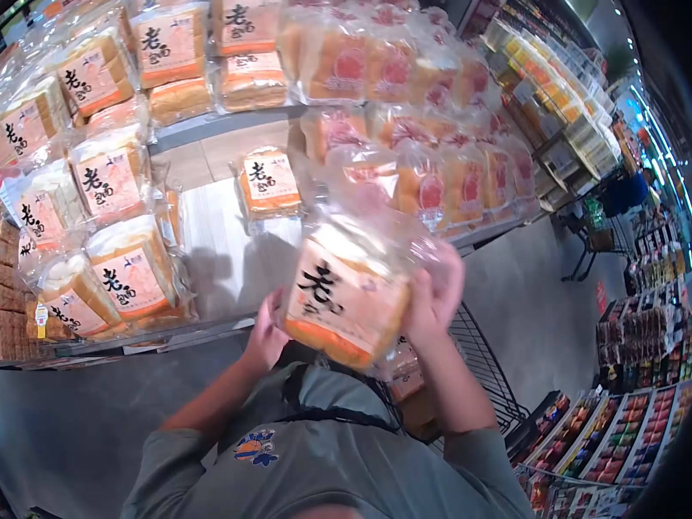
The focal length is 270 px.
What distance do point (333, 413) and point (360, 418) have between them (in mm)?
45

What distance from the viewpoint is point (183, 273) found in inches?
22.32

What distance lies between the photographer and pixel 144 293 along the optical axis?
0.395m

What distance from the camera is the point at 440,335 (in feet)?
0.974

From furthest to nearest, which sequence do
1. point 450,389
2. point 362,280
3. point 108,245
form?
point 108,245 > point 450,389 > point 362,280

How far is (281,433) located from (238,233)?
0.549m

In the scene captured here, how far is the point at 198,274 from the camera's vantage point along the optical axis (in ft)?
2.044

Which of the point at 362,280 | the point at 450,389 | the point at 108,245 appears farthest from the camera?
the point at 108,245

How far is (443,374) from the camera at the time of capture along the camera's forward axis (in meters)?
0.317

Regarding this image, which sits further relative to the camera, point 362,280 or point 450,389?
point 450,389

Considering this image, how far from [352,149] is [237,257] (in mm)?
404

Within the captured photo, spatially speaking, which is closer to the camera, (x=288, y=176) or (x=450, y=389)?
(x=450, y=389)

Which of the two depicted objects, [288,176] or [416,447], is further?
[288,176]

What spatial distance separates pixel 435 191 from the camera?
535 millimetres

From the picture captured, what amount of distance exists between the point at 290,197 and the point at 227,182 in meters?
0.226

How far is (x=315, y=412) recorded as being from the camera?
0.348 metres

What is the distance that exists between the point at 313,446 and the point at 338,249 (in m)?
0.237

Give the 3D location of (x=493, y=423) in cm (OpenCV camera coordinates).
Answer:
(26.5, 27.4, 33.9)

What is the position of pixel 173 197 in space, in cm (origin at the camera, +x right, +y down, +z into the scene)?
(-45.0, -16.7, 58.1)

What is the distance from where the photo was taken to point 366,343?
0.312 meters

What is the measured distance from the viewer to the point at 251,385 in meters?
0.377

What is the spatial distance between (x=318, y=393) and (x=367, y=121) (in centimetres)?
58.1

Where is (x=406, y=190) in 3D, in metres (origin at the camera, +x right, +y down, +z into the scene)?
(0.127, -0.142, 0.530)
